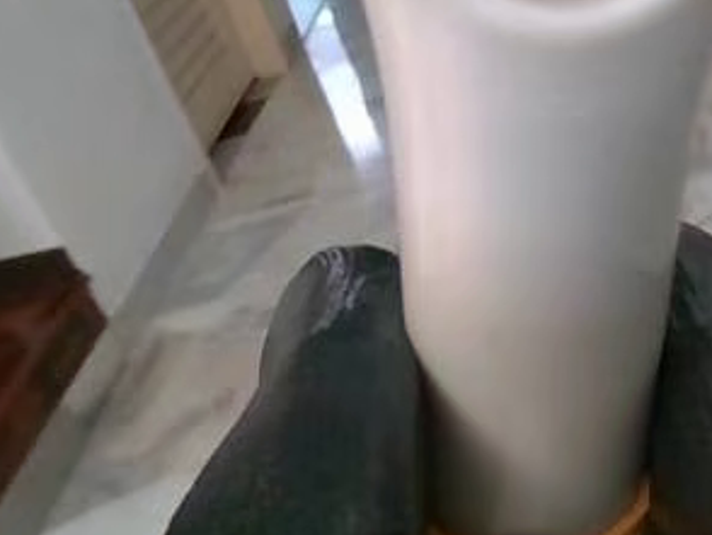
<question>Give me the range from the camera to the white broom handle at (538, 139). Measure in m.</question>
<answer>About 0.061 metres</answer>
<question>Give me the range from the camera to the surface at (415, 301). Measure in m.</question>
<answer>About 0.074 metres</answer>
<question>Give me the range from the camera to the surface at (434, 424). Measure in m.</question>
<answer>About 0.077 metres</answer>
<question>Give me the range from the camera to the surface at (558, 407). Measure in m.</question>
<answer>About 0.072 metres</answer>
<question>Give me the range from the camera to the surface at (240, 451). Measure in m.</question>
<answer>About 0.073 metres</answer>
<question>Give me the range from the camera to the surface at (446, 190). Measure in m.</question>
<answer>About 0.065 metres</answer>
